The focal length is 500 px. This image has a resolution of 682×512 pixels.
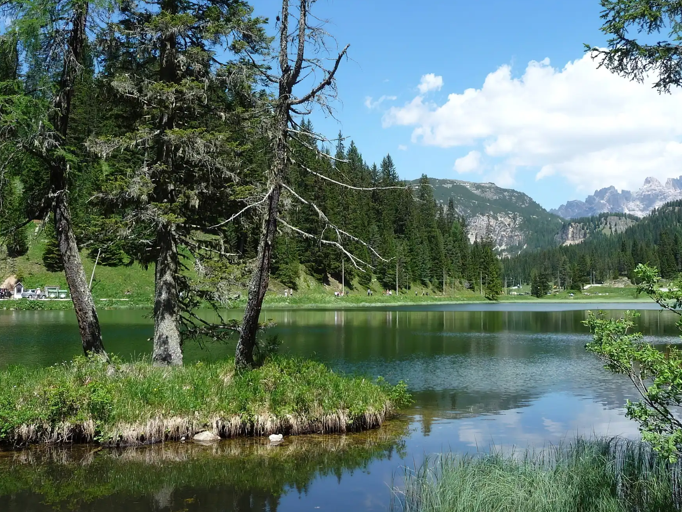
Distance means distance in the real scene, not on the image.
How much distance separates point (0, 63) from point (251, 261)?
873cm

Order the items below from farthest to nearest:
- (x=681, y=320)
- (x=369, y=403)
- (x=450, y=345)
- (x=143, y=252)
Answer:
(x=450, y=345) > (x=143, y=252) > (x=369, y=403) > (x=681, y=320)

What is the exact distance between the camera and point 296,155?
49.1 ft

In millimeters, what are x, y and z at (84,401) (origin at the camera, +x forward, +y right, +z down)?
(11258, -5674, 3222)

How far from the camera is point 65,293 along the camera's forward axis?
66608mm

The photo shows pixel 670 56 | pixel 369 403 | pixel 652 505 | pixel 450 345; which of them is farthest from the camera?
pixel 450 345

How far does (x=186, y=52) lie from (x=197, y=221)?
5390mm

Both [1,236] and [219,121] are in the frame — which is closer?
[1,236]

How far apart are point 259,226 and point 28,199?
6.53 m

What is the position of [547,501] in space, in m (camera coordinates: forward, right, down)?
(6.96, 2.88, 3.41)

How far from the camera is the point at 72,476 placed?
9.55 metres

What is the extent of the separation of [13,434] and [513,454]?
10.8 metres

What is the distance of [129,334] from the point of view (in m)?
33.5

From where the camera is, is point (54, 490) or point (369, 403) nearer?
point (54, 490)

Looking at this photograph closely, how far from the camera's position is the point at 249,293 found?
546 inches

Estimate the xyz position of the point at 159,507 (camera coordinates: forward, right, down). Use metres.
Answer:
(8.37, -2.99, 4.15)

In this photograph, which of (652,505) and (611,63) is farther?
(611,63)

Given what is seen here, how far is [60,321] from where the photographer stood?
41.7m

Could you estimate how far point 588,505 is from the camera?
698 centimetres

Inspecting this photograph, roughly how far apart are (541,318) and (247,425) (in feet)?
189

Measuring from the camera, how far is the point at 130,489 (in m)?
9.04

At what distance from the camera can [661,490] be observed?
24.6 feet

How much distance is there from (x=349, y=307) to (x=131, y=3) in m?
65.1
